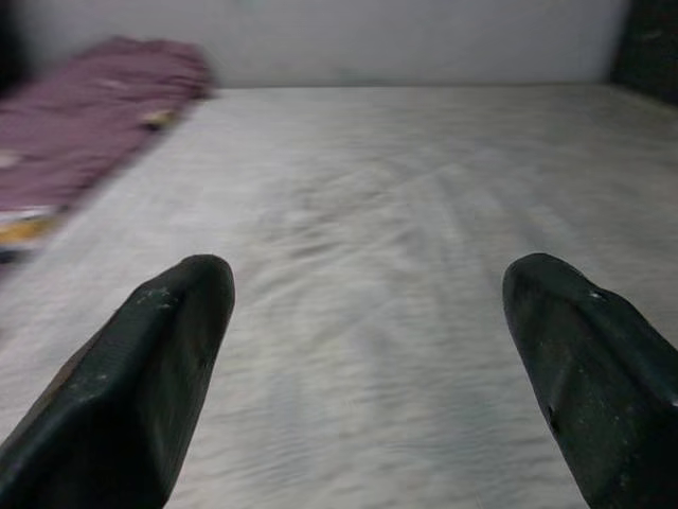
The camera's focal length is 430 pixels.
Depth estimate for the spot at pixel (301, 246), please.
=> 0.554m
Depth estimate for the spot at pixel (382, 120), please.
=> 1.026m
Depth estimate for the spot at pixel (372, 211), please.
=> 0.633m
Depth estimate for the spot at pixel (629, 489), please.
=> 0.063m
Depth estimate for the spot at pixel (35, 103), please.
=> 1.004m
